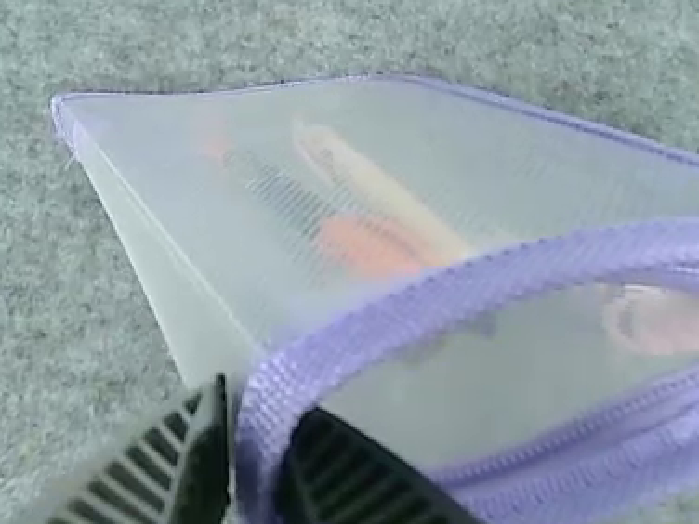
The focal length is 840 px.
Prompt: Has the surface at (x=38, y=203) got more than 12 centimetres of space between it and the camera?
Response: yes

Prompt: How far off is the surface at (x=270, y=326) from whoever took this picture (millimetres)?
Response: 123 millimetres from the camera.

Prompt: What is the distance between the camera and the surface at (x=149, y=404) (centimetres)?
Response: 28.5 centimetres from the camera.

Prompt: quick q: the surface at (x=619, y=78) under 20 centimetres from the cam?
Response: no

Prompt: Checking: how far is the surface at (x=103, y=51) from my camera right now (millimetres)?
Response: Roughly 300 millimetres from the viewpoint.

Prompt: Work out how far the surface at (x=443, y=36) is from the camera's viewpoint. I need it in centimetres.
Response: Maybe 32.8 centimetres.

